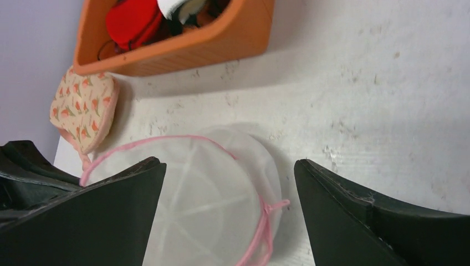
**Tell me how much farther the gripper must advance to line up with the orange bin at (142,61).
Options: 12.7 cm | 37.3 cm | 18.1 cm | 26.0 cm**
18.1 cm

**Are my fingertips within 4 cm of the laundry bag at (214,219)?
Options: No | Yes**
No

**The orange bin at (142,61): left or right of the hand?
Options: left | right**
left

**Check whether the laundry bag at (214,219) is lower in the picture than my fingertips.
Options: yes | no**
yes

